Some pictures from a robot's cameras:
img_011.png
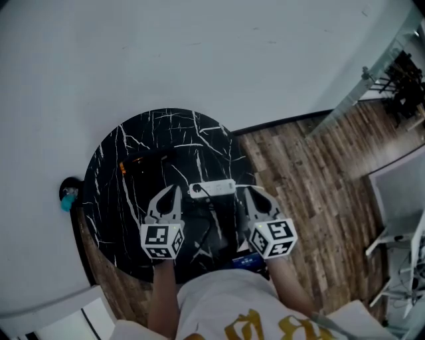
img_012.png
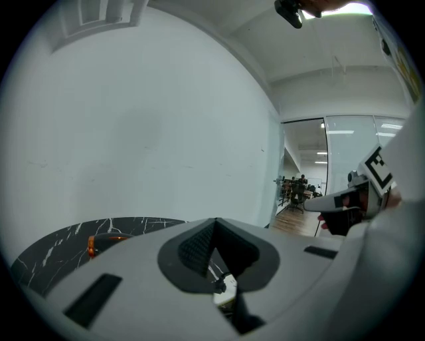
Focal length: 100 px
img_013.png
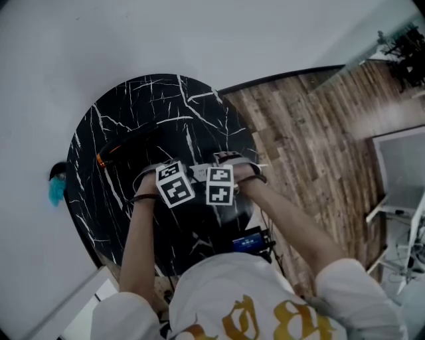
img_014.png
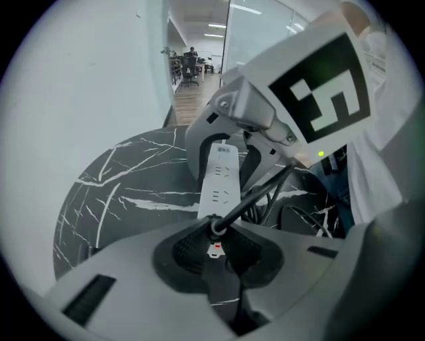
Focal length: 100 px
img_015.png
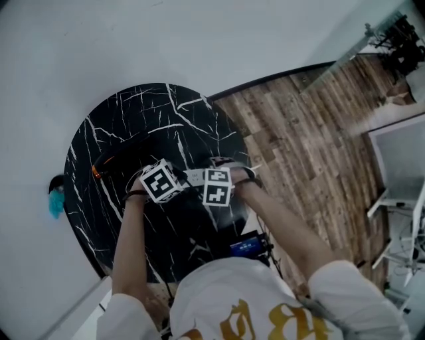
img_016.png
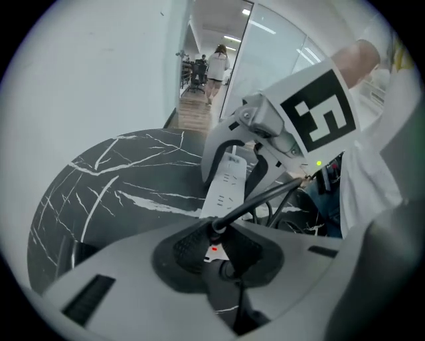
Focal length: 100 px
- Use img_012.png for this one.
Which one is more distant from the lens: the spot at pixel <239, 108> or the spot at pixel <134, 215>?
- The spot at pixel <239, 108> lies farther out.
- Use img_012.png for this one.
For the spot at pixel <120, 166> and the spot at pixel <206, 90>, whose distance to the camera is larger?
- It's the spot at pixel <206, 90>.
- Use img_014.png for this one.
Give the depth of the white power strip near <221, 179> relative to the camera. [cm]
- The white power strip near <221, 179> sits about 14.4 centimeters away.
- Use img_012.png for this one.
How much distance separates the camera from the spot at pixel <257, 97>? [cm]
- 120.2 centimeters or so.
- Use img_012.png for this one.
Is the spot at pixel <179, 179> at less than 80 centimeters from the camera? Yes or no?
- Yes
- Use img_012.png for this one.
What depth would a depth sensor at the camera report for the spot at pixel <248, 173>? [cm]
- About 106.1 centimeters from the camera.
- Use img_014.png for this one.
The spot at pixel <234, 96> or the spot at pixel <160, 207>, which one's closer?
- the spot at pixel <234, 96>
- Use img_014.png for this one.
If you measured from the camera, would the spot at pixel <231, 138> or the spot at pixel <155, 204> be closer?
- It looks like the spot at pixel <155, 204> is nearer.
